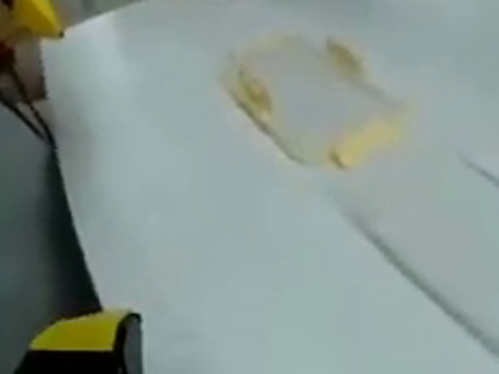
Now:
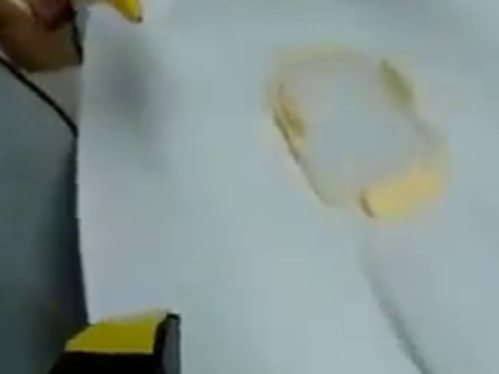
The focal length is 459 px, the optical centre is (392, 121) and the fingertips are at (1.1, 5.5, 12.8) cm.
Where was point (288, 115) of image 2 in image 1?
[252, 95]
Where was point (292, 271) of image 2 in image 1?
[282, 222]
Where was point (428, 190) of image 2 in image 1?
[394, 141]
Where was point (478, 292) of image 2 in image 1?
[457, 218]
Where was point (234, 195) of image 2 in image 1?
[213, 169]
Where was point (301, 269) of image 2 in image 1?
[290, 219]
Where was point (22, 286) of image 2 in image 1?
[22, 276]
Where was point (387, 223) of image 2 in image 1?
[360, 172]
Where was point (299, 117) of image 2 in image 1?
[264, 95]
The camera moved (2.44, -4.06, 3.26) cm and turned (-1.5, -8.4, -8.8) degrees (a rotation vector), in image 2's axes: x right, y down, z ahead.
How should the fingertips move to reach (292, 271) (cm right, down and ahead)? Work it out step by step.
Same point in image 1: (282, 222)
Lens distortion: small
With the camera's turn undone = (282, 222) rotated by (1.5, 8.4, 8.8) degrees = (339, 195)
Parallax in y = 195 - 271 = -76 px
Pixels from centre = 195 - 121 = 74 px
Depth = (focal length · move down - pixels from centre · move ahead) / parallax = (459 · (-4.06) - 74 · 3.26) / (-76) = (-1863.54 - 241.24) / (-76) = -2104.78 / (-76) = 27.7 cm
Right of the camera ≈ -6.4 cm
Down from the camera ≈ 9.5 cm
Offset = (right, down, depth) - fingertips = (-6.4, 9.5, 27.7) - (1.1, 5.5, 12.8) = (-7.5, 4.0, 14.9) cm
If I closed now, would that point be between the fingertips? no
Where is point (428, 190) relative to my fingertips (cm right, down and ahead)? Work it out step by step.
Same point in image 1: (394, 141)
Lens distortion: small
With the camera's turn undone = (394, 141) rotated by (1.5, 8.4, 8.8) degrees = (459, 134)
Parallax in y = 134 - 190 = -56 px
Pixels from centre = 134 - 121 = 13 px
Depth = (focal length · move down - pixels from centre · move ahead) / parallax = (459 · (-4.06) - 13 · 3.26) / (-56) = (-1863.54 - 42.38) / (-56) = -1905.92 / (-56) = 34.0 cm
Right of the camera = (x - centre x) · depth / focal length = (428 - 392) · 34.0 / 459 = 2.7 cm
Down from the camera = (y - centre y) · depth / focal length = (190 - 121) · 34.0 / 459 = 5.1 cm
Offset = (right, down, depth) - fingertips = (2.7, 5.1, 34.0) - (1.1, 5.5, 12.8) = (1.6, -0.4, 21.2) cm
If I closed now, would that point be between the fingertips? no
